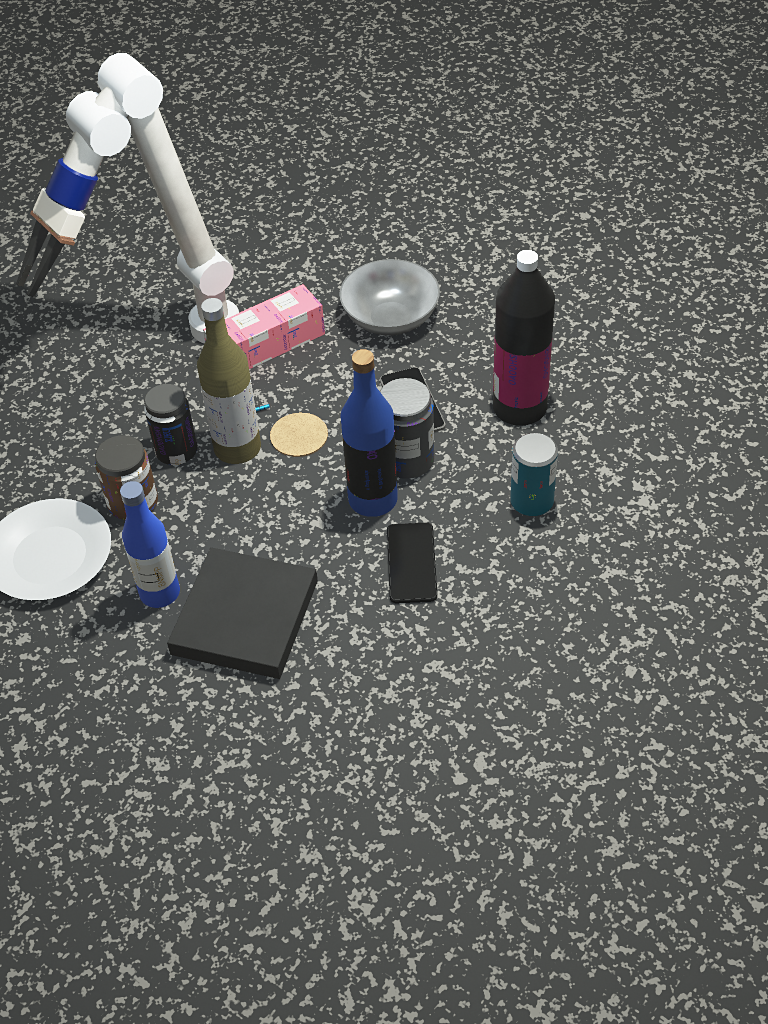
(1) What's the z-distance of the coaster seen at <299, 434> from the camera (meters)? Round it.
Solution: About 2.2 m from the camera.
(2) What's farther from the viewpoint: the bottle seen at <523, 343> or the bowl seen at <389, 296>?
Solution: The bowl, I'd say.
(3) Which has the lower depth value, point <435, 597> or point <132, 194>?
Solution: Point <435, 597> is closer.
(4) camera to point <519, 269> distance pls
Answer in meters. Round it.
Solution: Estimated at 2.0 m.
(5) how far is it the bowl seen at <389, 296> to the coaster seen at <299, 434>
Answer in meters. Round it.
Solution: About 0.3 m, straight-line.
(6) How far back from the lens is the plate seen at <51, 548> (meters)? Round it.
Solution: The camera is 2.1 m from the plate seen at <51, 548>.
